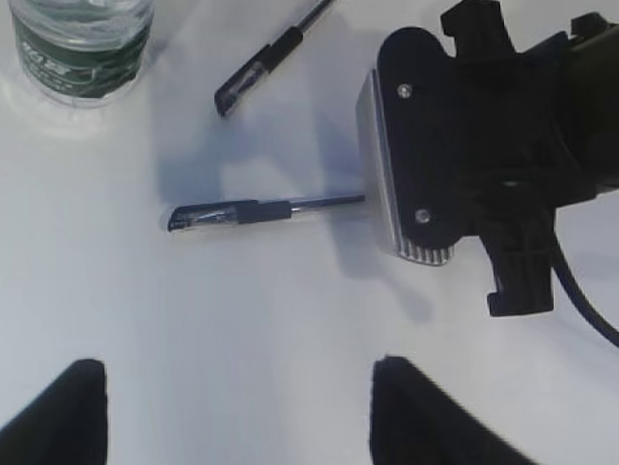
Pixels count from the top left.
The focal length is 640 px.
> How much should the end effector move right or left, up or down, and forward or back to get to the pen @ column 273, row 54?
A: 2 cm right, then 4 cm down, then 27 cm forward B: 2 cm right, then 4 cm up, then 27 cm forward C: 2 cm left, then 4 cm up, then 27 cm forward D: 2 cm left, then 4 cm down, then 27 cm forward
B
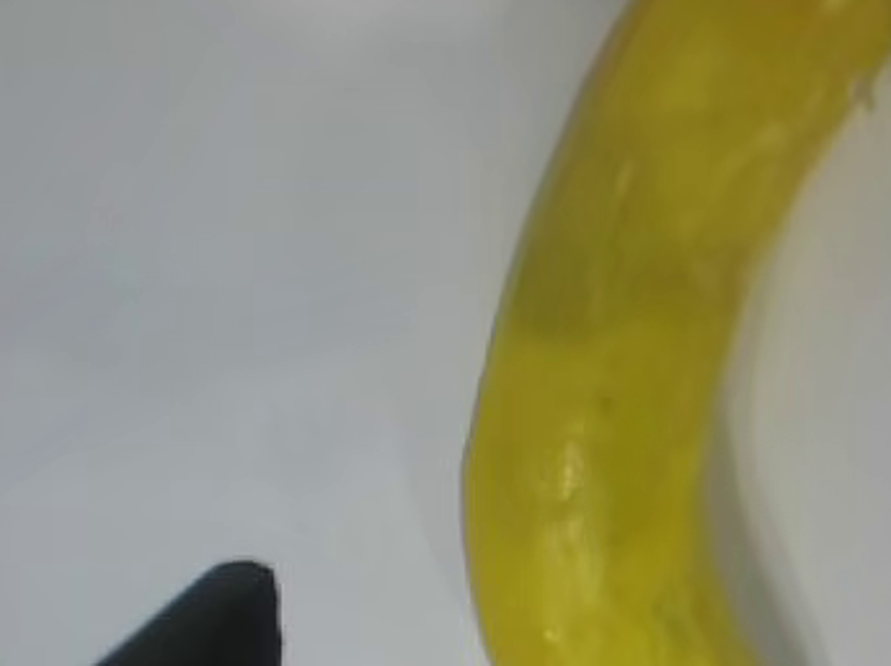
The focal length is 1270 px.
> How much should the end effector move right or left, up or down, and forward or back to get to the banana?
A: 2 cm right, then 5 cm down, then 7 cm forward B: 2 cm right, then 5 cm up, then 7 cm forward C: 2 cm left, then 5 cm up, then 7 cm forward D: 2 cm left, then 5 cm down, then 7 cm forward
B
